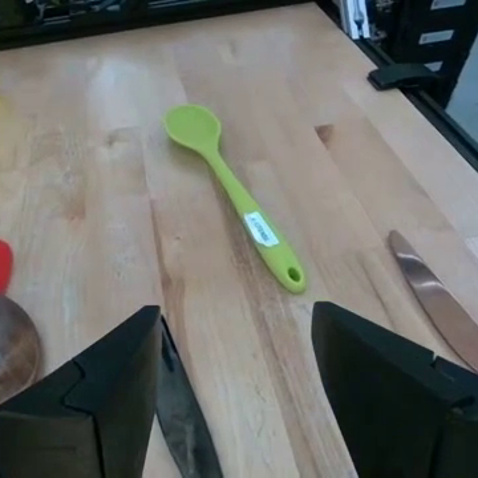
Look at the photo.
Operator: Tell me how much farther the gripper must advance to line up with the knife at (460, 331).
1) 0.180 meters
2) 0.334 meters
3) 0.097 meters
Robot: 3
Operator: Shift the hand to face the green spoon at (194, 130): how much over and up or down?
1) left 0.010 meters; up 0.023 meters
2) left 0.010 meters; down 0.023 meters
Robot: 1
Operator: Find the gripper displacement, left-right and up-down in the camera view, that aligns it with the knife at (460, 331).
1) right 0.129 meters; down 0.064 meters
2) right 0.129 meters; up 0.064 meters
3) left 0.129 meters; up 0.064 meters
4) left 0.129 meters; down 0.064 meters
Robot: 1
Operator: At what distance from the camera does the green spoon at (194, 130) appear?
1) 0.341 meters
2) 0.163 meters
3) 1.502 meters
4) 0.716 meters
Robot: 1
